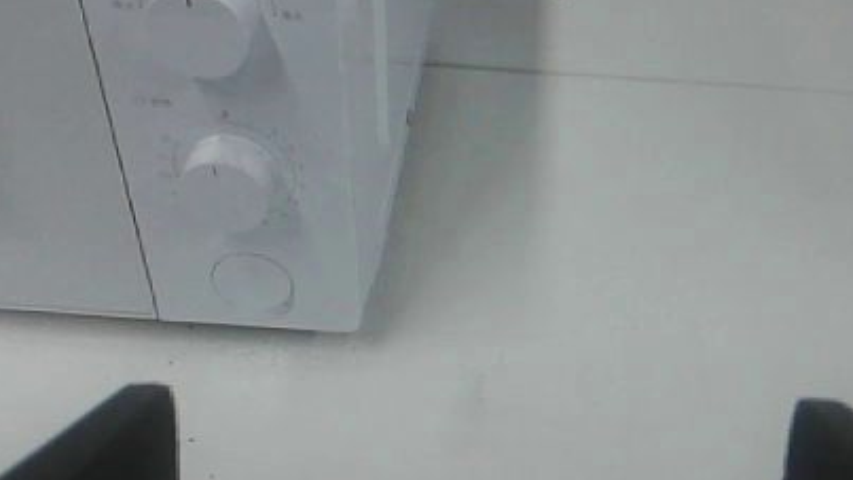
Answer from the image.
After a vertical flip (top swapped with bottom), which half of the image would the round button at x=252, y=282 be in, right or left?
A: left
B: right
A
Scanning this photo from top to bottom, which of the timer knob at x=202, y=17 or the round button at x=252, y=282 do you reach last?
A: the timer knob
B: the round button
B
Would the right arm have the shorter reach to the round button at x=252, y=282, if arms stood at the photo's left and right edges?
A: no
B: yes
A
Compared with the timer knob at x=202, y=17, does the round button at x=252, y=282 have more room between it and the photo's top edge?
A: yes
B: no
A
